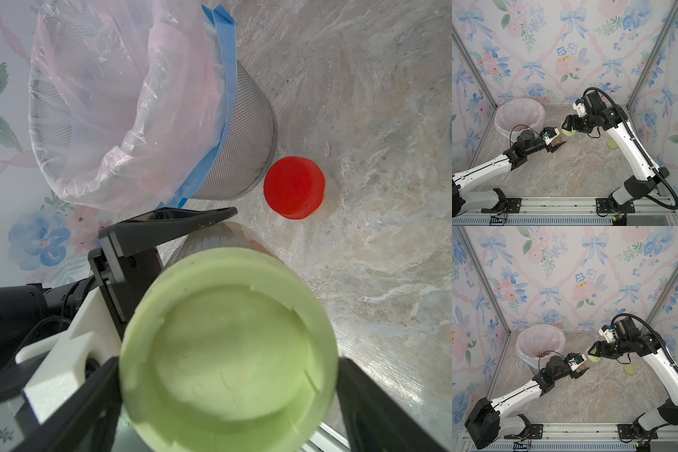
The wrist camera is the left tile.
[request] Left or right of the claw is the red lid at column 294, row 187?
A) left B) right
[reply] B
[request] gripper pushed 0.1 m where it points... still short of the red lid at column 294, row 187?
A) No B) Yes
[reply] B
